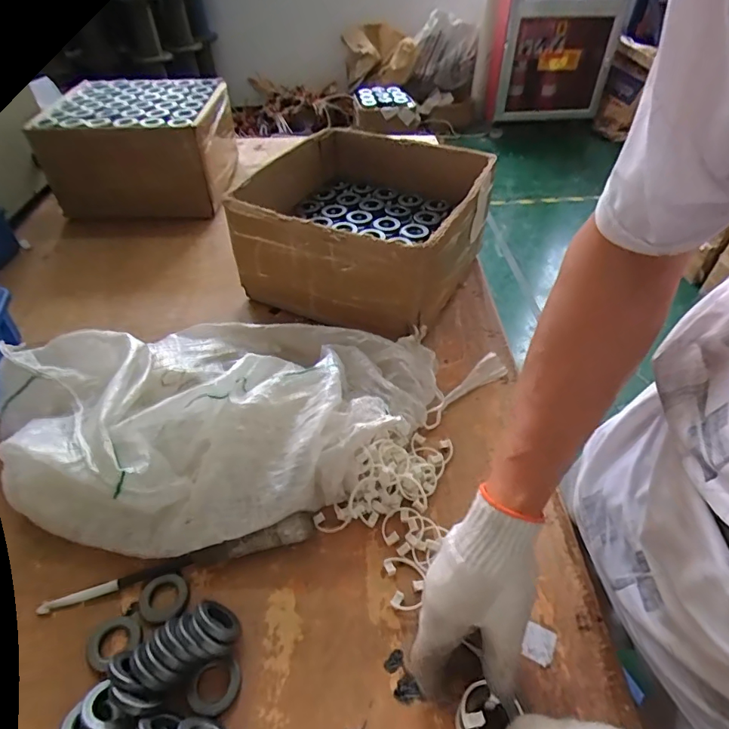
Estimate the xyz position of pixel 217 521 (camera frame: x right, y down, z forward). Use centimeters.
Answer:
(-13.7, 14.7, 44.0)

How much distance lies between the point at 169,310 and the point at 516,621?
2.184 feet

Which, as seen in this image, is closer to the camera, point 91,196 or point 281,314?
point 281,314

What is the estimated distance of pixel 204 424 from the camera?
50.4 centimetres

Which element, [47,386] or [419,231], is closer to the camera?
[47,386]

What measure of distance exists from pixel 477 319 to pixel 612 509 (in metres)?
0.379

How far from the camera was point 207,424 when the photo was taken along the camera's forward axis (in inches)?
19.90

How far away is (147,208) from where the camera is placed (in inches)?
38.18

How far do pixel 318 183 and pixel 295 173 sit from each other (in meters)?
0.060

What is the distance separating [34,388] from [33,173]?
30.12 inches

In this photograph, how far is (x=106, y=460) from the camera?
44.3cm

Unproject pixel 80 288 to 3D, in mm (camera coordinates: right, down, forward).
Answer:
(-497, -133, 823)

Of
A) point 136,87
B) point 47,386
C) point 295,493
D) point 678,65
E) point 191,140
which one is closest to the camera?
point 678,65

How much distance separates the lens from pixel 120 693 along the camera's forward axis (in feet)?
1.190

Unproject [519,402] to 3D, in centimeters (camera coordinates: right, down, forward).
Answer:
(12.2, 3.0, 37.1)

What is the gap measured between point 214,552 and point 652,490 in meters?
0.388

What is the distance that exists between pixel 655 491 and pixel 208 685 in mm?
395

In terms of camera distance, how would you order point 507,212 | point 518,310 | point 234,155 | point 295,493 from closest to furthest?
point 295,493 → point 234,155 → point 518,310 → point 507,212

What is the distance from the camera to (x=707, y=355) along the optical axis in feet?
1.083

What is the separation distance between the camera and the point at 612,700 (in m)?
0.386

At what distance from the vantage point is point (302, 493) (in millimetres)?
441

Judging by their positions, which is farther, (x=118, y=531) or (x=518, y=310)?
(x=518, y=310)

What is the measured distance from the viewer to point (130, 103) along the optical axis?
98.1cm
